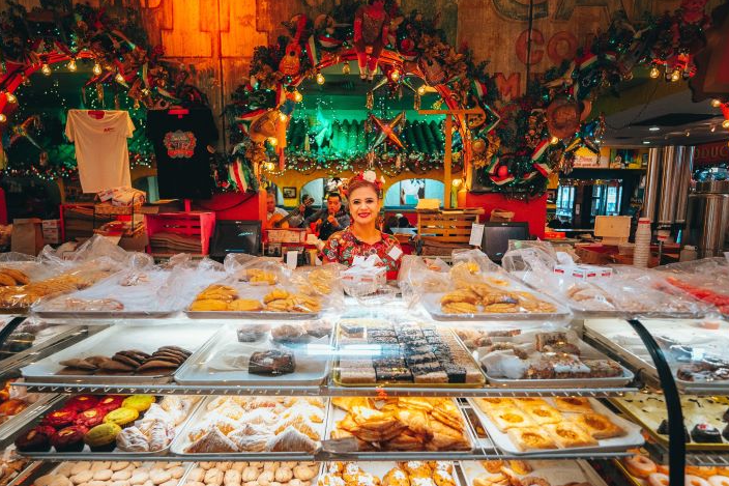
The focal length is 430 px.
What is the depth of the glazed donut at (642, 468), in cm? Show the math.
Endpoints: (622, 465), (656, 465)
True size ~ 17.7 cm
Size in the image = 656 - 622 = 34 px
Distance from the camera = focal length * true size / size in the image = 430 * 17.7 / 34 = 223.9 cm
